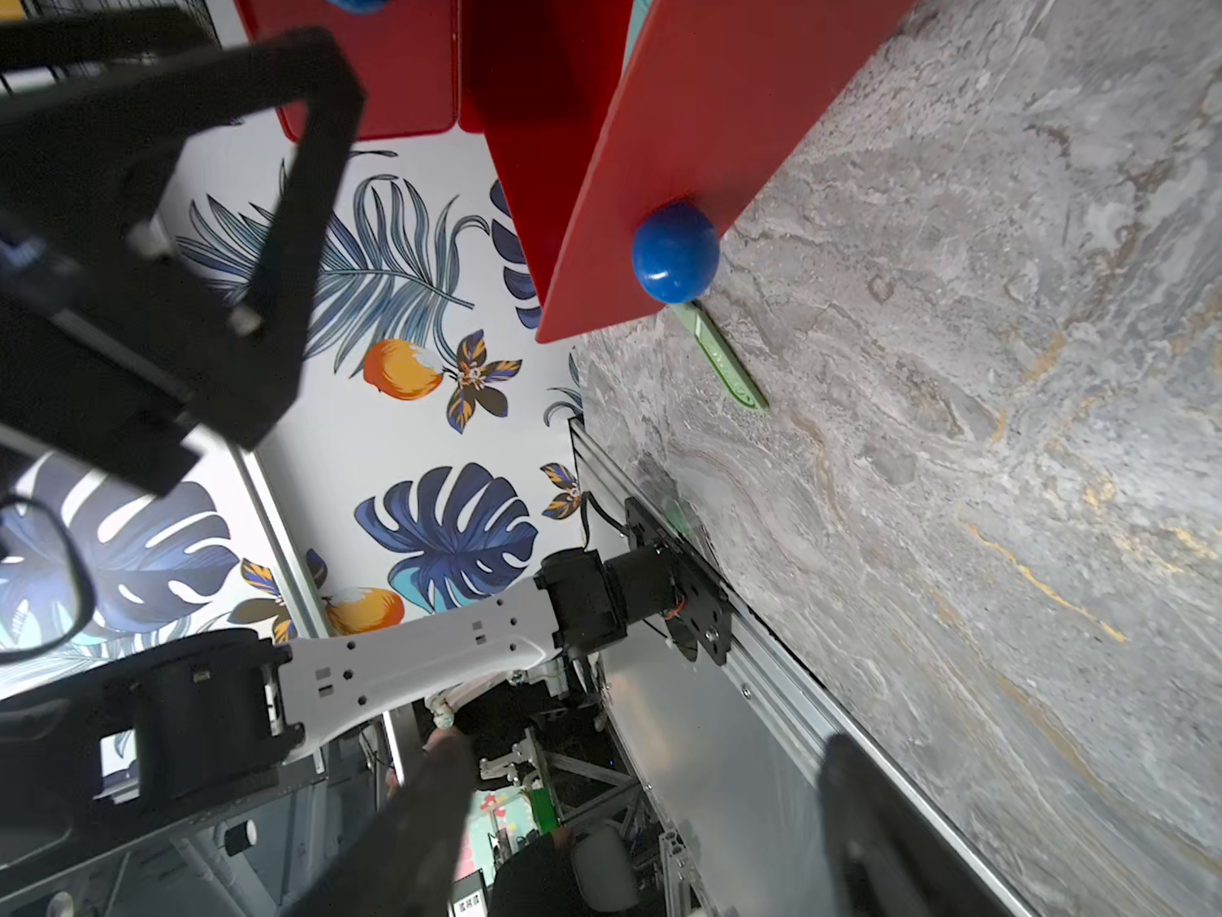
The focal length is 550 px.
| the round blue knob at (678, 239) width | 0.03 m |
| the round blue knob at (678, 239) depth from viewpoint | 0.18 m |
